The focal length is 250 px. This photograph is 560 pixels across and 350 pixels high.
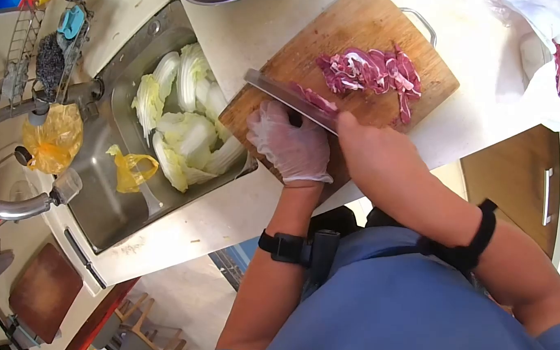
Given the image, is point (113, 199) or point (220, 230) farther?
point (113, 199)

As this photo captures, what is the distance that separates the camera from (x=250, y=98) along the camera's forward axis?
0.371 m

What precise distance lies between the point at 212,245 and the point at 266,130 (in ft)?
0.981

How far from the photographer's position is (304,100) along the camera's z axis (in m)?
0.329

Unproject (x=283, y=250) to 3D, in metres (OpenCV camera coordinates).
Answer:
(0.004, 0.095, 0.308)

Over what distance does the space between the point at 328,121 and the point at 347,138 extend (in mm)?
67

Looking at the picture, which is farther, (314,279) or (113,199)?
(113,199)

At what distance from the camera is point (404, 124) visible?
0.332 meters

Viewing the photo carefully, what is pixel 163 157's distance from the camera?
0.543 m

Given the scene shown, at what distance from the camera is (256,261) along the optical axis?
318 mm

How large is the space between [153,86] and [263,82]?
318 mm

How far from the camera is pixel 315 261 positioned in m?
0.314

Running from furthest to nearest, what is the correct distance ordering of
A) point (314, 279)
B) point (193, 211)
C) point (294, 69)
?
1. point (193, 211)
2. point (294, 69)
3. point (314, 279)

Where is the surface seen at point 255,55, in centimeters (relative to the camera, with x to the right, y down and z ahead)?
(-4.3, -18.8, 36.6)

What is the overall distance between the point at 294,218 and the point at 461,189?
129.5 centimetres

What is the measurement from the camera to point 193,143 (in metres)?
0.518

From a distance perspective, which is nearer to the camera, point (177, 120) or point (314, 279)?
point (314, 279)

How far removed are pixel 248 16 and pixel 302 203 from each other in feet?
0.994

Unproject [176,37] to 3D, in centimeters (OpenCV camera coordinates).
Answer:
(-23.0, -29.6, 45.3)

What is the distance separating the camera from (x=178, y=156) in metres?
0.536

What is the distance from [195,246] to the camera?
1.668ft

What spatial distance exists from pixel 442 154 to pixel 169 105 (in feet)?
1.816

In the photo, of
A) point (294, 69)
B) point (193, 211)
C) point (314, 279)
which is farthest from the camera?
point (193, 211)
